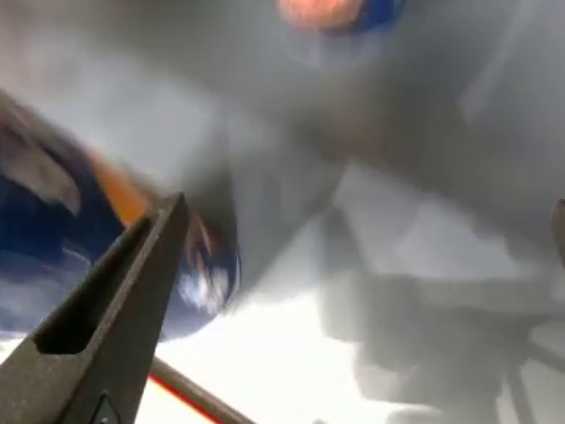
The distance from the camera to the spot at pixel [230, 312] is 23.4 cm.
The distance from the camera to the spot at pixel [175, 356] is 23.4 cm.
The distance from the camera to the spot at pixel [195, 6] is 30.9 cm.
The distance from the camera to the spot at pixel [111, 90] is 30.5 cm.
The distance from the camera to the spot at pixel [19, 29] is 34.8 cm.
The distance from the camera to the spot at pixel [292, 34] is 27.9 cm.
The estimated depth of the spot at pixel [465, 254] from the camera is 20.9 cm.
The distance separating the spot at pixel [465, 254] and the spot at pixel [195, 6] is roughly 22.5 cm.
